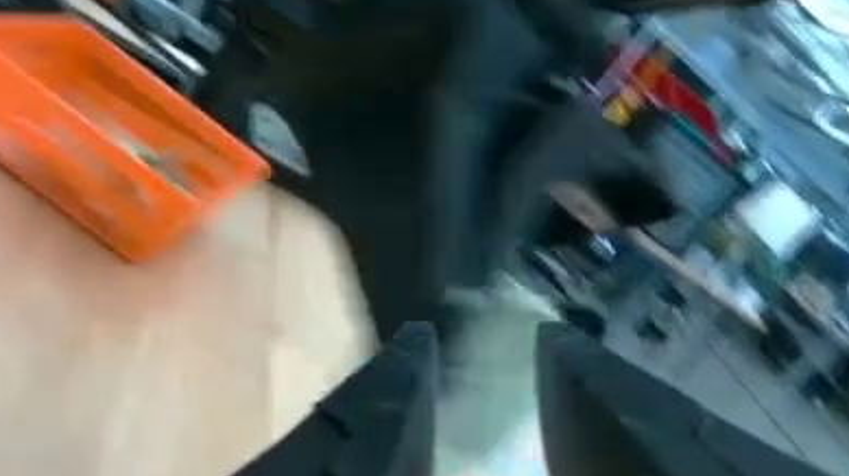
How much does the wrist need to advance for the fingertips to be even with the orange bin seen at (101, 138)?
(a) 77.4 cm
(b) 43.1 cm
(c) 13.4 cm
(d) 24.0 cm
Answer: d
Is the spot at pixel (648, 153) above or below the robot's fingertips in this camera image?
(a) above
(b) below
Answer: a
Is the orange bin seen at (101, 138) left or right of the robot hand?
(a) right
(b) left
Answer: b
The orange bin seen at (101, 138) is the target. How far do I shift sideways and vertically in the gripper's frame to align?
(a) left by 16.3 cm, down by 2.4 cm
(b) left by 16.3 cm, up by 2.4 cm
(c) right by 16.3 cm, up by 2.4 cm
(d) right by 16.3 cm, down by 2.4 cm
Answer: a
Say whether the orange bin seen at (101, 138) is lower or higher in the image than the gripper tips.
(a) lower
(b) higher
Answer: b
